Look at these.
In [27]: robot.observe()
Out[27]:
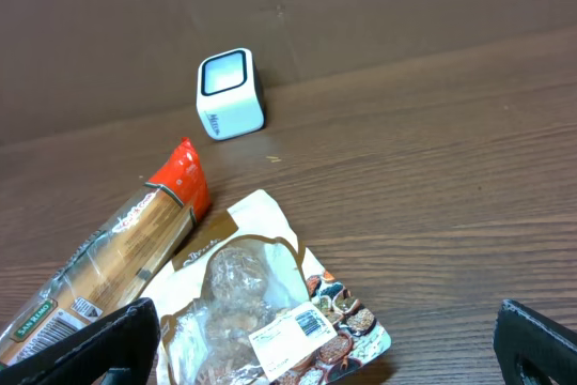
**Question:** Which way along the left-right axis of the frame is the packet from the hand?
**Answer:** left

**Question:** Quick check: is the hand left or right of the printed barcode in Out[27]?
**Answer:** right

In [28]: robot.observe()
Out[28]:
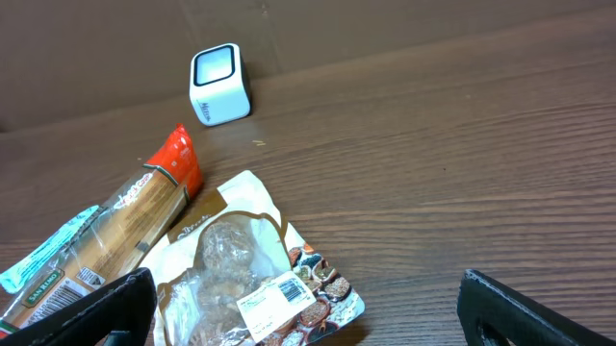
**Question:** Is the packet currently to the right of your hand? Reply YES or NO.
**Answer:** NO

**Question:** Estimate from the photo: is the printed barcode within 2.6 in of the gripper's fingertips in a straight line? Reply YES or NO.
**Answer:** NO

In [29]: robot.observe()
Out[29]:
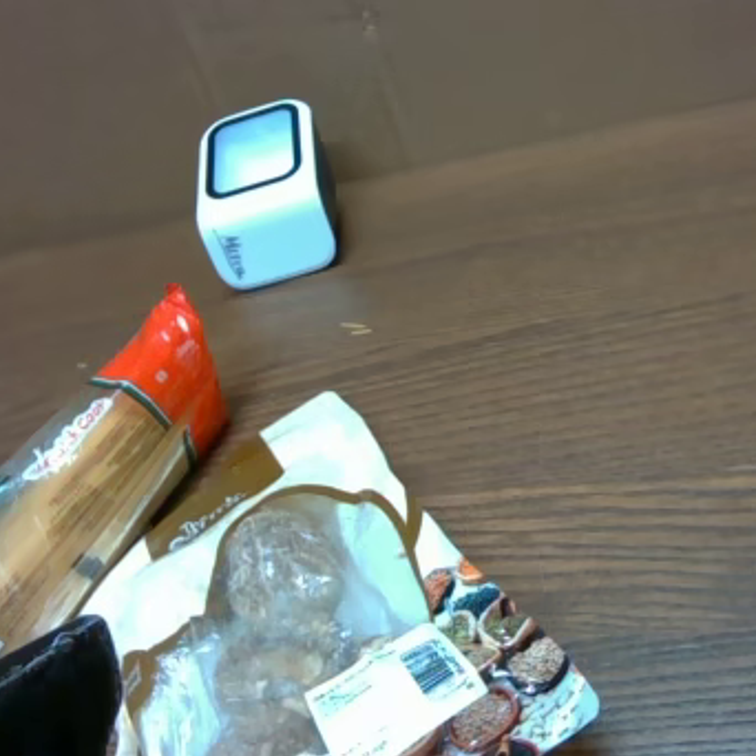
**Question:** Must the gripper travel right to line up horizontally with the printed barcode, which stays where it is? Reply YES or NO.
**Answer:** NO

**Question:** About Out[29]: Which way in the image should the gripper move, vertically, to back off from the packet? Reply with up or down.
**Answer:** up

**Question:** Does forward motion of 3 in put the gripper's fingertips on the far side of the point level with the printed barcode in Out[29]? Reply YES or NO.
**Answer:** NO

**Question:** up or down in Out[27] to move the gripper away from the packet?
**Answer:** up

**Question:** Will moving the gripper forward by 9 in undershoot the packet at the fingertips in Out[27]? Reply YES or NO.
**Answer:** NO

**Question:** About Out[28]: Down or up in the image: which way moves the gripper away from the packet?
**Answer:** up

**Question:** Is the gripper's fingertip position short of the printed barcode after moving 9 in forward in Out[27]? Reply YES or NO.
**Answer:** NO

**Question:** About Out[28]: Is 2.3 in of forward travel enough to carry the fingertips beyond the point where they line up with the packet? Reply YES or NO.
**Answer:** NO

